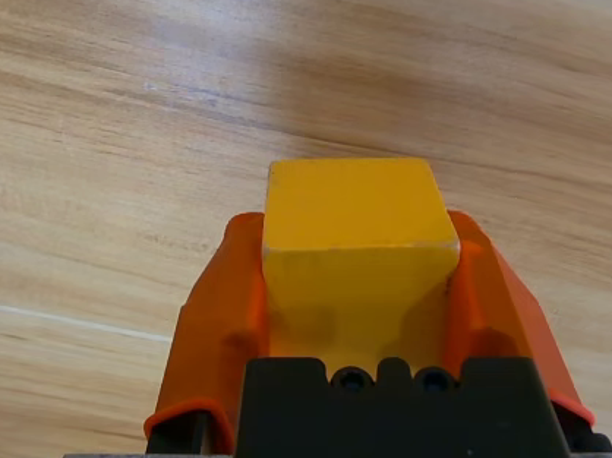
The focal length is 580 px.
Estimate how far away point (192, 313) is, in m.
0.107
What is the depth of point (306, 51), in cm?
17.3
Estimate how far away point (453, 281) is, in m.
0.120
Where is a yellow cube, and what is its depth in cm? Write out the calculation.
Position in the image: (356, 240)
Opposite edges: (262, 270), (458, 260)
Size in pixels = sqrt((458 - 262)^2 + (270 - 260)^2) = 196 px
Real size ≈ 4.0 cm
Distance = focal length * real size / size in pixels = 580 * 4.0 / 196 = 11.8 cm
